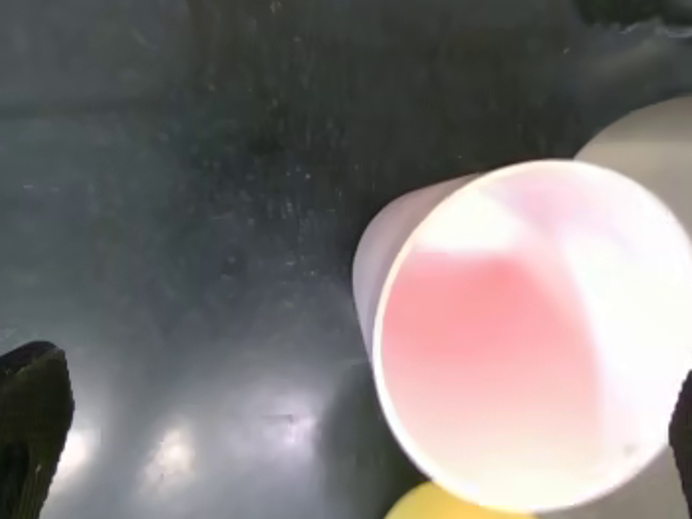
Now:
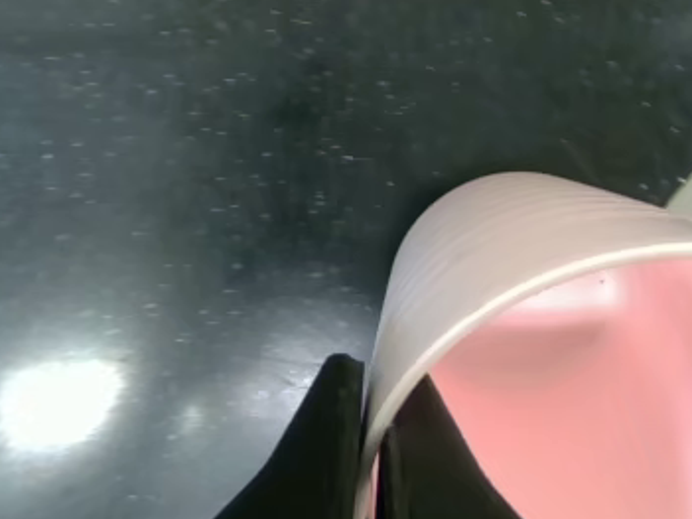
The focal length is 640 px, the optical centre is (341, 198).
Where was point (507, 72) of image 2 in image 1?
[417, 110]
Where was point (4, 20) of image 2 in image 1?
[58, 92]
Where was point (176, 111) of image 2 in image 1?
[182, 150]
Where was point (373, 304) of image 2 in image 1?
[335, 285]
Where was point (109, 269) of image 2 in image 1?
[138, 267]
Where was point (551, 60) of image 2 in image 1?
[447, 99]
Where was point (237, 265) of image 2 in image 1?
[232, 259]
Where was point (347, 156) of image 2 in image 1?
[307, 176]
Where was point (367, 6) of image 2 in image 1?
[314, 69]
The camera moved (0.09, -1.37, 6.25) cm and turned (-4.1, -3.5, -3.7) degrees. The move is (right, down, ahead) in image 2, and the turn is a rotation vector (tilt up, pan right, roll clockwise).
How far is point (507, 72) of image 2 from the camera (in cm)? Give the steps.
Same point in image 1: (417, 110)
Lens distortion: small
Without the rotation = (417, 110) rotated by (4.1, 3.5, 3.7) degrees = (465, 68)
Disparity in x = 465 - 507 = -42 px
Pixels from centre = 465 - 341 = 124 px
Depth = (focal length * move right - pixels from centre * move ahead) / disparity = (640 * 0.09 - 124 * 6.25) / (-42) = (57.6 - 775) / (-42) = -717.4 / (-42) = 17.1 cm
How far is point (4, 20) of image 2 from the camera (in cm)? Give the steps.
Same point in image 1: (58, 92)
Lens distortion: small
Without the rotation = (58, 92) rotated by (4.1, 3.5, 3.7) degrees = (108, 31)
Disparity in x = 108 - 4 = 104 px
Pixels from centre = 108 - 341 = -233 px
Depth = (focal length * move right - pixels from centre * move ahead) / disparity = (640 * 0.09 - (-233) * 6.25) / 104 = (57.6 - (-1456.25)) / 104 = 1513.85 / 104 = 14.6 cm
